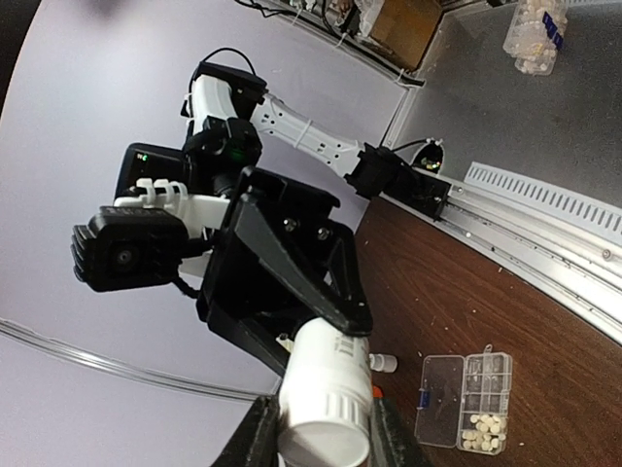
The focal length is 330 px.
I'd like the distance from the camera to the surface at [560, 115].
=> 353 millimetres
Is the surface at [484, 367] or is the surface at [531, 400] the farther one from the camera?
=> the surface at [484, 367]
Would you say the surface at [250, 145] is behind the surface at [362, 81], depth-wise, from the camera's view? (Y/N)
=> N
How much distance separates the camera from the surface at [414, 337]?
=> 508 millimetres
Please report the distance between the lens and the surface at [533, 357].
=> 315 millimetres
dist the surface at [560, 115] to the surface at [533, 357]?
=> 329 millimetres
